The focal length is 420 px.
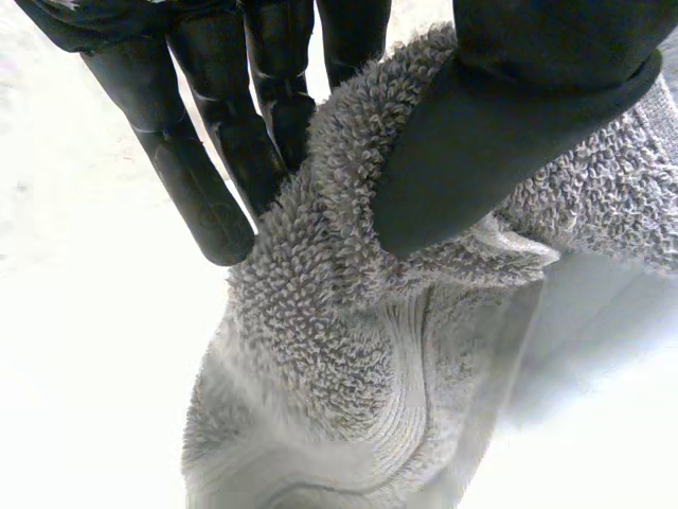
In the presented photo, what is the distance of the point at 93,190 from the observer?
0.568 metres

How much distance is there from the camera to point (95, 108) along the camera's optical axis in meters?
0.533

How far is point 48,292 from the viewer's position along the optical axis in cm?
50.4

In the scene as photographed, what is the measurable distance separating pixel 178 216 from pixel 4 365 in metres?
0.267

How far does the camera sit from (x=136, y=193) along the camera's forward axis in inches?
23.58

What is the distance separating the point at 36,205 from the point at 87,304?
17.2cm

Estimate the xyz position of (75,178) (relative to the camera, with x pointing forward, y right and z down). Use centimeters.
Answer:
(55.1, -35.3, -10.6)

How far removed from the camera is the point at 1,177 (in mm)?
507

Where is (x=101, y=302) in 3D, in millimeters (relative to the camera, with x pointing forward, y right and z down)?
(479, -277, 52)

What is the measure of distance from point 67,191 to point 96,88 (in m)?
0.141

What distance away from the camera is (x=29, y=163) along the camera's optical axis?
1.698ft

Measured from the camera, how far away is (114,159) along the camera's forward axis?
1.861ft

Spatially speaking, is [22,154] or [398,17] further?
[398,17]

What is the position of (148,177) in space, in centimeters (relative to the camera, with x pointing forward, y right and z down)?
(60.0, -27.7, -11.7)

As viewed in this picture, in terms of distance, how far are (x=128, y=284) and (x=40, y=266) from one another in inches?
6.29

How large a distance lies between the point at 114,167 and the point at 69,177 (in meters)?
0.057

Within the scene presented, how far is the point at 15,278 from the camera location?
54.3cm

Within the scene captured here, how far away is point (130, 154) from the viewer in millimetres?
575

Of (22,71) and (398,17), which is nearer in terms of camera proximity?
(22,71)

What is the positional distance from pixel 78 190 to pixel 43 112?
0.101 metres
